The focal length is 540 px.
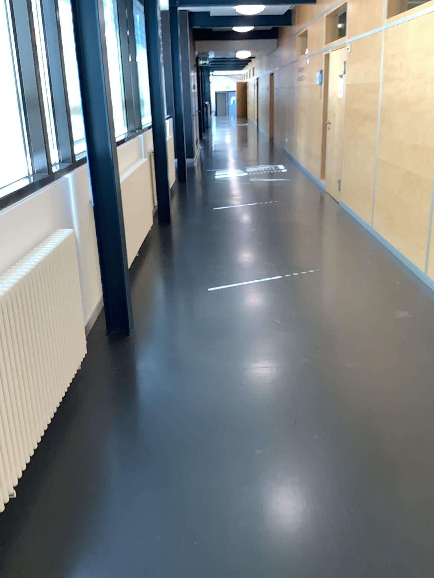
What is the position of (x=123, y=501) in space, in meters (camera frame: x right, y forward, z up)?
(-0.37, 2.17, -0.83)

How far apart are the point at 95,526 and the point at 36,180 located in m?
1.63

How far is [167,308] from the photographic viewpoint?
4.05 m

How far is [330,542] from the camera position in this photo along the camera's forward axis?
1.96 metres

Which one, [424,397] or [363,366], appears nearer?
[424,397]

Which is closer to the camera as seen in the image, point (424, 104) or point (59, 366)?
point (59, 366)

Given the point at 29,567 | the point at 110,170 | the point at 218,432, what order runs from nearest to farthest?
the point at 29,567, the point at 218,432, the point at 110,170

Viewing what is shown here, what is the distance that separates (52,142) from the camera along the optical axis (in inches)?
117

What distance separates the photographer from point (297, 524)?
2.04 meters

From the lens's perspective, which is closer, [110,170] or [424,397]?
[424,397]

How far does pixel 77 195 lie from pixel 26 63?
2.84ft

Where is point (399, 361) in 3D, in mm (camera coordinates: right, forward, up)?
(1064, 3187, -423)

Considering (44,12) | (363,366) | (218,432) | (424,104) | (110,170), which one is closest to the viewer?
(218,432)

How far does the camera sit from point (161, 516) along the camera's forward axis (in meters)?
2.10

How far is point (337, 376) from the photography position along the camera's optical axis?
3.04 m

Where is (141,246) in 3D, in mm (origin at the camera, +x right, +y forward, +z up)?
(-686, 4952, 385)

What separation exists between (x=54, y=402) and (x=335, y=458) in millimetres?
1321

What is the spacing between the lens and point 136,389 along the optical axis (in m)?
2.97

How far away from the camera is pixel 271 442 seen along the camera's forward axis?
8.19 ft

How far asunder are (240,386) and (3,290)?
1.41 m

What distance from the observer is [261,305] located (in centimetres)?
406

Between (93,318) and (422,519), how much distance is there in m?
2.26

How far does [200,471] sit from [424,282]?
2.84 metres
